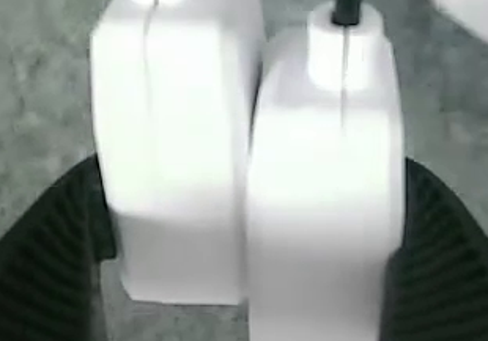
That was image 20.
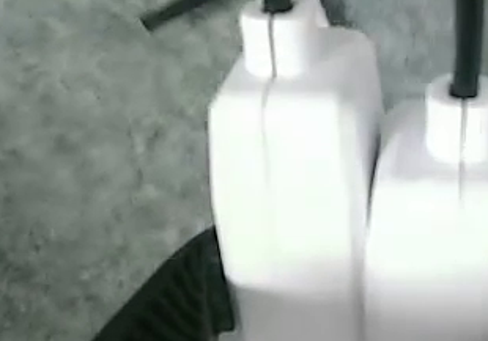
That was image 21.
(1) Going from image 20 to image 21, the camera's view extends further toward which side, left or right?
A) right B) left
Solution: B
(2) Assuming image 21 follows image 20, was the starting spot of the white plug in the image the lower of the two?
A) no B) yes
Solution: A
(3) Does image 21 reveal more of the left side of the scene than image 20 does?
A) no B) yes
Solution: B
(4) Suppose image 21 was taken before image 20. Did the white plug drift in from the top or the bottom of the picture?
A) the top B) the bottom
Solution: B
